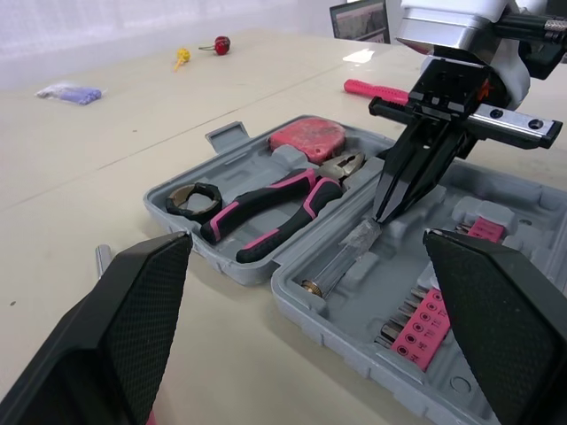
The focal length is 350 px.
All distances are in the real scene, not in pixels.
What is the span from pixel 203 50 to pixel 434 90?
0.680m

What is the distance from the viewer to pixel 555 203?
0.785 ft

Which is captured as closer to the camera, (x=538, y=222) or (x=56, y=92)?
(x=538, y=222)

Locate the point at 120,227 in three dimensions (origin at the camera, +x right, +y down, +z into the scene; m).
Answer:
(-0.121, 0.013, 0.260)

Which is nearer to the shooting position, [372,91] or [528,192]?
[528,192]

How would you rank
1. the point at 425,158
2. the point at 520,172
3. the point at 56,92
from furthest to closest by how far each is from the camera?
the point at 56,92
the point at 520,172
the point at 425,158

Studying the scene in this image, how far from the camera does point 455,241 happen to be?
0.280 feet

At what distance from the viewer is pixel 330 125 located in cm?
34.3

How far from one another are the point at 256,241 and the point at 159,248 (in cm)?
13.7

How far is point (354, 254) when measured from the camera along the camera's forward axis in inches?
8.32

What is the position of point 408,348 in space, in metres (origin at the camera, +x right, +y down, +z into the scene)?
(0.059, 0.063, 0.157)

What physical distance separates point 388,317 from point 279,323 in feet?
0.188

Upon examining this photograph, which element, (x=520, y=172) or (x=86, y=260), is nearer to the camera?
(x=86, y=260)

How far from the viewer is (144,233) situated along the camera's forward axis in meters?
0.254

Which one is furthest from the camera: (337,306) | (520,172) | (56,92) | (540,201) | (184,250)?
(56,92)

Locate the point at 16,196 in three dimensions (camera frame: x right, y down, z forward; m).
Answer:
(-0.237, -0.013, 0.308)

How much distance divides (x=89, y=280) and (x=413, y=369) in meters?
0.195

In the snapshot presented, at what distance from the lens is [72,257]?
238 millimetres

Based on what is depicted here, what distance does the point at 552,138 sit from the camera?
175mm

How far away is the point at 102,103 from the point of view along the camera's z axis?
504 millimetres

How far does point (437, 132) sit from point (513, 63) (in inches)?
2.11

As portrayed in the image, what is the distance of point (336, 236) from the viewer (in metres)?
0.217

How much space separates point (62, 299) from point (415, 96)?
0.250m
